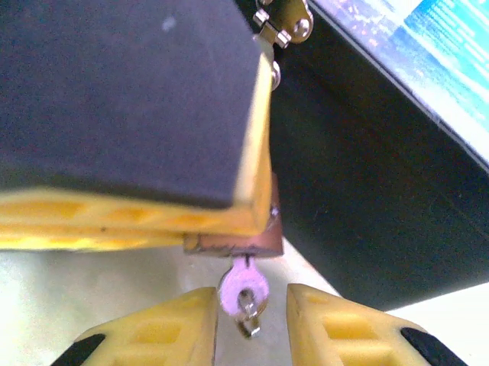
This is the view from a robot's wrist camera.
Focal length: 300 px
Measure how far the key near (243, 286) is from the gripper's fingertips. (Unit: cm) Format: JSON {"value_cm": 1.5}
